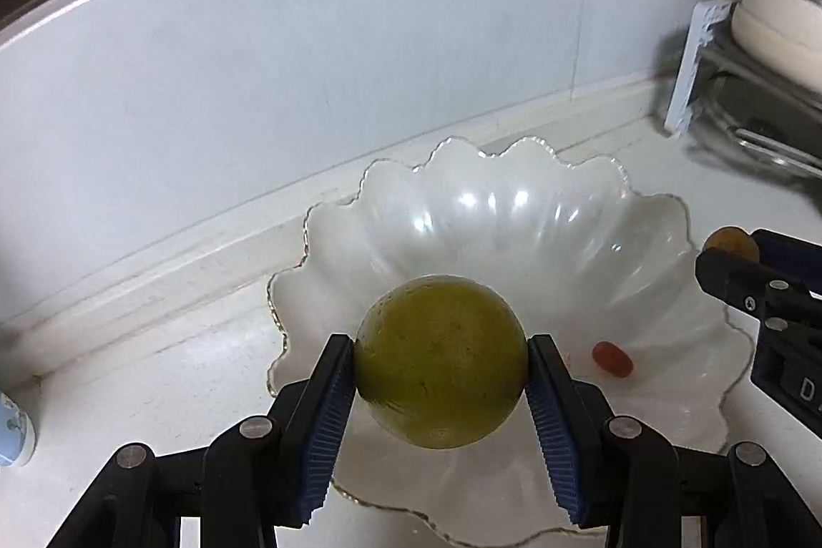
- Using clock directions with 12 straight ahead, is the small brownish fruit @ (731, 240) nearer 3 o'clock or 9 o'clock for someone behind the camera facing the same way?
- 3 o'clock.
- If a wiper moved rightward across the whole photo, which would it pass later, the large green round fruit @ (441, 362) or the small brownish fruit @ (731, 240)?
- The small brownish fruit.
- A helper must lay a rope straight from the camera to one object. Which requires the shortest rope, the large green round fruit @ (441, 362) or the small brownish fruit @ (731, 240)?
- The large green round fruit.
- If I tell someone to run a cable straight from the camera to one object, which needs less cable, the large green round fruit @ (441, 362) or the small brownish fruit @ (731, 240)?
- The large green round fruit.
